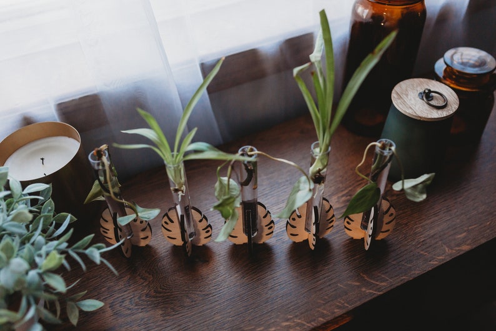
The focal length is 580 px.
Looking at this picture, how long is the round candle tin located at (420, 126)?
A: 37 cm B: 11 cm C: 20 cm D: 6 cm
B
Quick one: is the round candle tin located at (420, 126) under 4 cm wide?
A: Yes B: No
B
How long is the plant cutting located at (324, 128) in actual size?
A: 95 cm B: 21 cm C: 45 cm D: 200 cm
B
The wooden lid located at (422, 104), length end to end?
A: 14 cm B: 4 cm C: 8 cm D: 2 cm
C
